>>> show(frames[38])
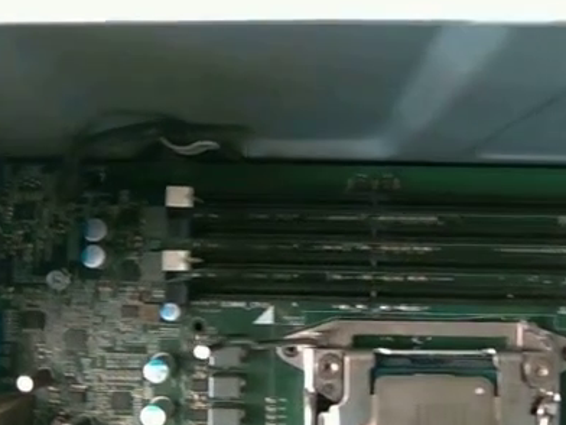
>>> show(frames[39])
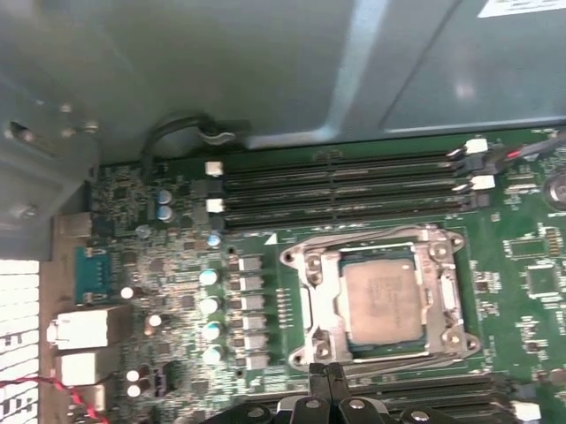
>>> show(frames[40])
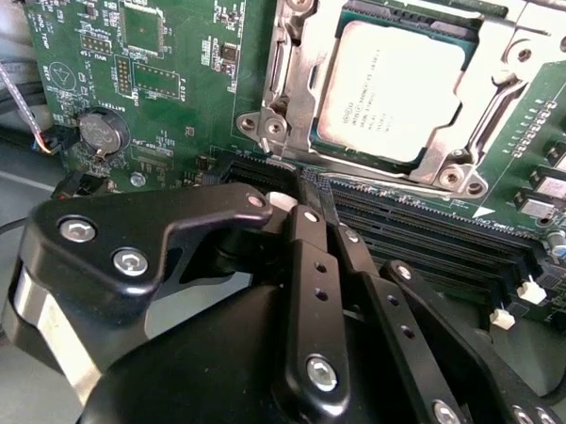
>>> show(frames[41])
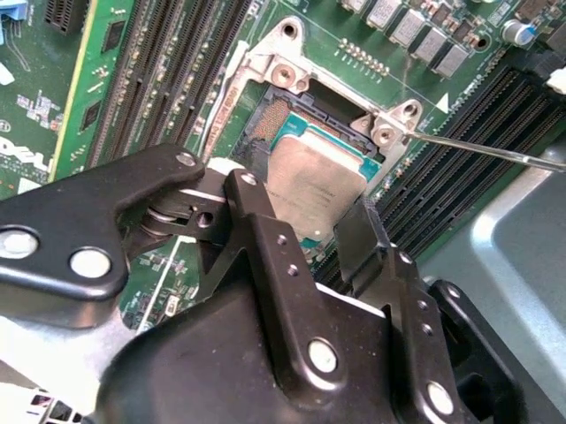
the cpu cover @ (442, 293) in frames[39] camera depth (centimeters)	18.5
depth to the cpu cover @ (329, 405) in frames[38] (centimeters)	18.7
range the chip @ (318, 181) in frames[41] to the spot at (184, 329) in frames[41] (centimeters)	9.4
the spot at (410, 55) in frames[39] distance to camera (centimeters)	12.6
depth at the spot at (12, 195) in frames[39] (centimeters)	12.4
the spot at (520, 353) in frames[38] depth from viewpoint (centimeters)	18.3
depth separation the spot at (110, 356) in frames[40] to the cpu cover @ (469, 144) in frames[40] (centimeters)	6.8
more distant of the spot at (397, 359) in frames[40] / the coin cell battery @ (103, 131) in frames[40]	coin cell battery @ (103, 131) in frames[40]
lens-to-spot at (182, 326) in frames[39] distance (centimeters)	19.1
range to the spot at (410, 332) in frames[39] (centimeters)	18.1
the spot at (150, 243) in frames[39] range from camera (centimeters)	19.9
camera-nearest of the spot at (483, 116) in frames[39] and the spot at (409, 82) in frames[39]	spot at (409, 82) in frames[39]
